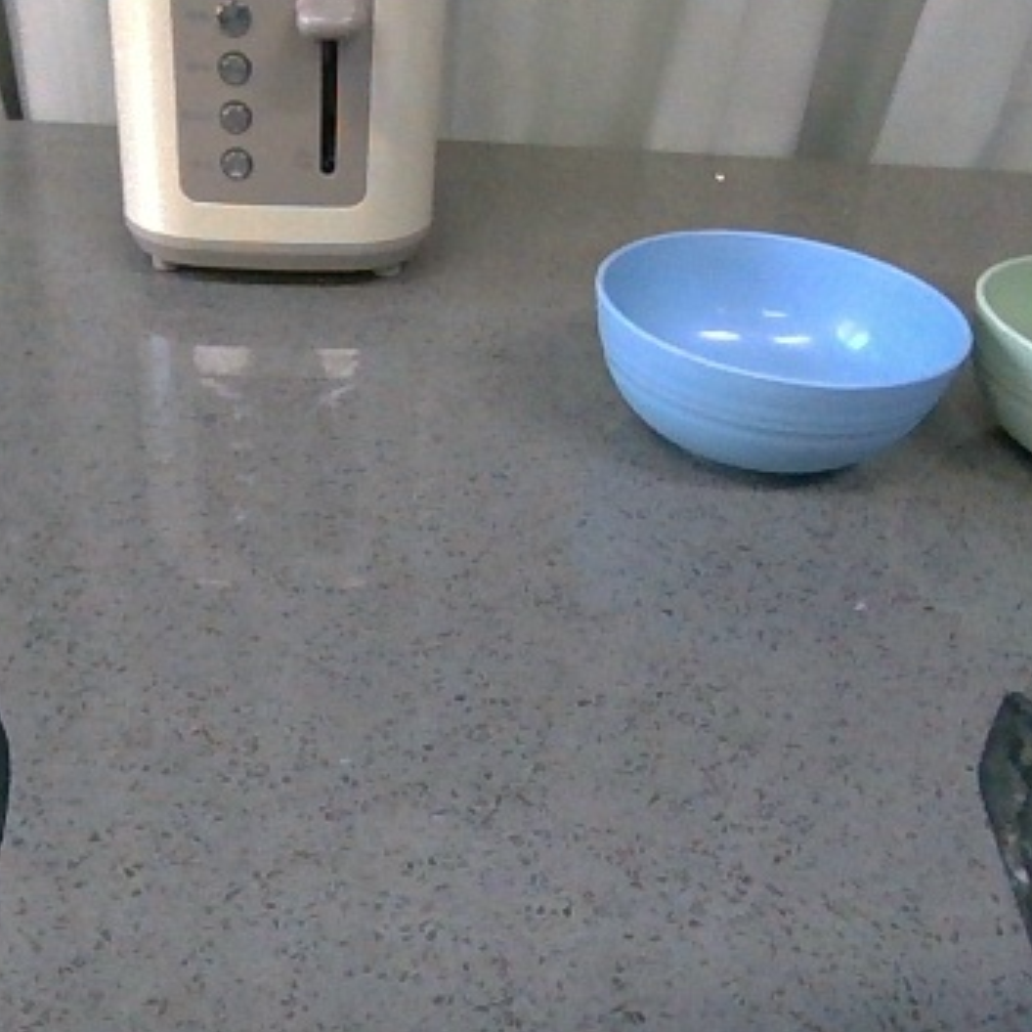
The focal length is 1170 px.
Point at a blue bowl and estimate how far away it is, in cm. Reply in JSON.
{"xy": [775, 353], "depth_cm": 48.0}
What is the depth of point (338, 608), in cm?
35.8
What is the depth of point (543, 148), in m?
0.78
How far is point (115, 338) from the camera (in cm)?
51.2
